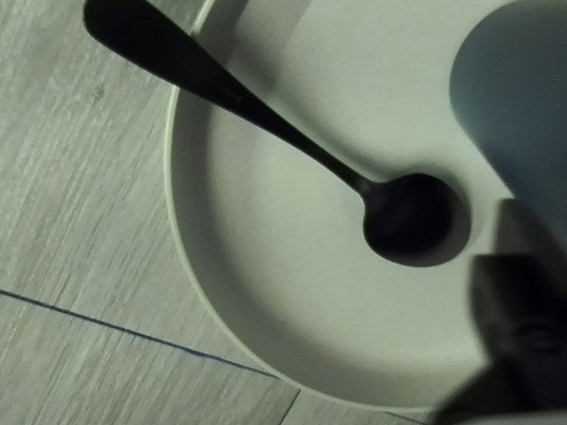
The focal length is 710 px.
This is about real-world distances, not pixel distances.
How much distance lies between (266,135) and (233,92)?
0.115 ft

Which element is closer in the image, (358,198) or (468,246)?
(358,198)

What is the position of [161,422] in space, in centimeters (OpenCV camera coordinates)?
(-5.8, 10.1, 33.9)

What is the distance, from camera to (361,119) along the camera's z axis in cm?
29.7

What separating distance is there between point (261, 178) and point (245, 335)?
0.067 meters

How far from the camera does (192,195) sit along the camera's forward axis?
28.4 cm

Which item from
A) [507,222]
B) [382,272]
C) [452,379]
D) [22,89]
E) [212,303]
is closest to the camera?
[507,222]

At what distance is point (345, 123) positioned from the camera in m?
0.295

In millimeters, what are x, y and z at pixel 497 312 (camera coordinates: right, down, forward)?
(41, 19, 134)

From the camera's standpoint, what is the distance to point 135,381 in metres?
0.328

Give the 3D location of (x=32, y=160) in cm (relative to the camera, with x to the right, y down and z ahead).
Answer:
(-9.7, -2.0, 28.0)

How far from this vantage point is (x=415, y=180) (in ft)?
0.963

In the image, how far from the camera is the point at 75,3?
0.261m

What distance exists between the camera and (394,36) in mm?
286

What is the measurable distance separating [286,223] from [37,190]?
10.1 centimetres

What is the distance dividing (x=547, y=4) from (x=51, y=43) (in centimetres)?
18.2

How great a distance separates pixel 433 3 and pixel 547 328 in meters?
0.195

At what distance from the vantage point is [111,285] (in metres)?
0.306

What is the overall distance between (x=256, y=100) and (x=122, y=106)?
5.4cm

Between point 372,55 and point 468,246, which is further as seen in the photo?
point 468,246

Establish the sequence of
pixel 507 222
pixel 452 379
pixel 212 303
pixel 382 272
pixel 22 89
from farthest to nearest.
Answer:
pixel 452 379, pixel 382 272, pixel 212 303, pixel 22 89, pixel 507 222

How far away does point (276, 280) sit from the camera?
0.317 metres

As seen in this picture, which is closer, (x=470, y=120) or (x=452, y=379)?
(x=470, y=120)
